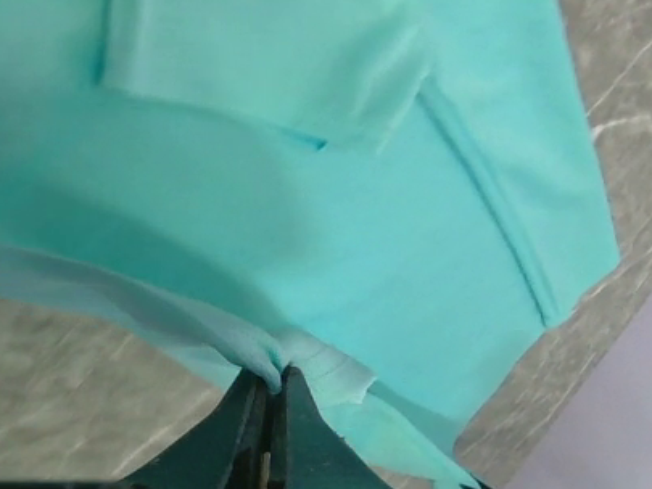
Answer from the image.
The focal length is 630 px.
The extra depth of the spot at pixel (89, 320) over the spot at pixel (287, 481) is 20.2 centimeters.
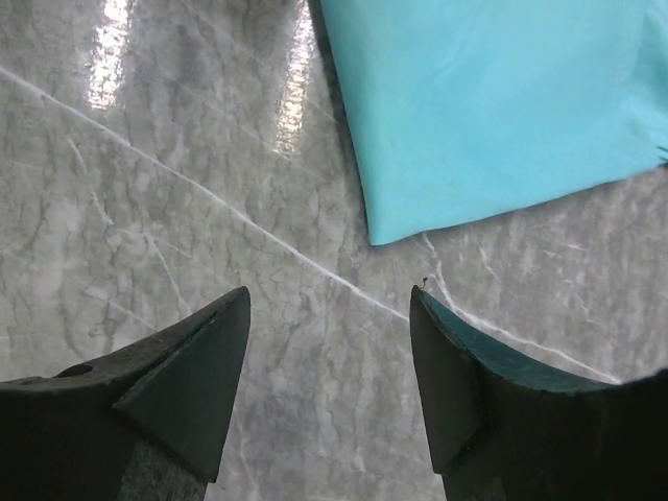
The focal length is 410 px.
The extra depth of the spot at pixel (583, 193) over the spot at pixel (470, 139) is 4.6 centimeters.
